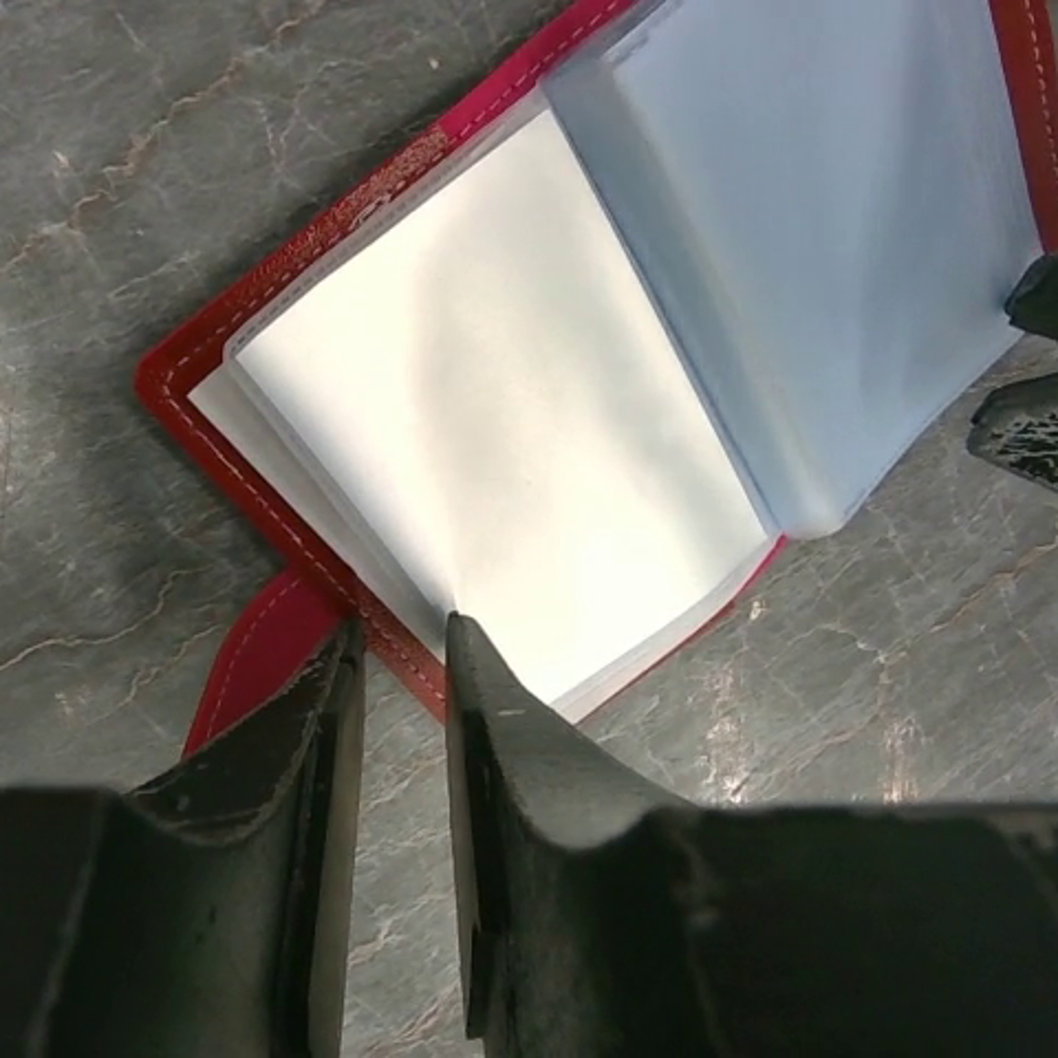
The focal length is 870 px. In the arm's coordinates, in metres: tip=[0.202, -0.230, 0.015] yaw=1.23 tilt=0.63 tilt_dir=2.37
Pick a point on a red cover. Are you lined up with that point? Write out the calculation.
Red cover: pixel (192, 351)
Where the gripper would land, going straight down: (399, 641)
Error right in the picture ≈ -0.032 m
Error up in the picture ≈ 0.051 m
Picture right, in the arm's axes = (cos(yaw), sin(yaw)) = (cos(1.23), sin(1.23)) = (0.334, 0.942)
Picture up, in the arm's axes = (-sin(yaw), cos(yaw)) = (-0.942, 0.334)
Move = error right * picture right + error up * picture up = -0.032 * (0.334, 0.942) + 0.051 * (-0.942, 0.334) = (-0.059, -0.013) m
New position = tip + move = (0.202, -0.230) + (-0.059, -0.013) = (0.143, -0.243) m
Distance to move = sqrt((-0.059)^2 + (-0.013)^2) = 0.060 m
Lined up (within 0.02 m)? 0.060 >= 0.02, so no
